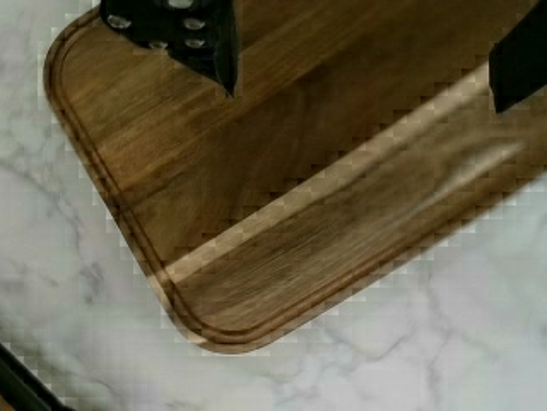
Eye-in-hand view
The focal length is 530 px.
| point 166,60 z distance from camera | 0.44 metres |
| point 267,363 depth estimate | 0.40 metres |
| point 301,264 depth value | 0.40 metres |
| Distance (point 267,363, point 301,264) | 0.08 metres |
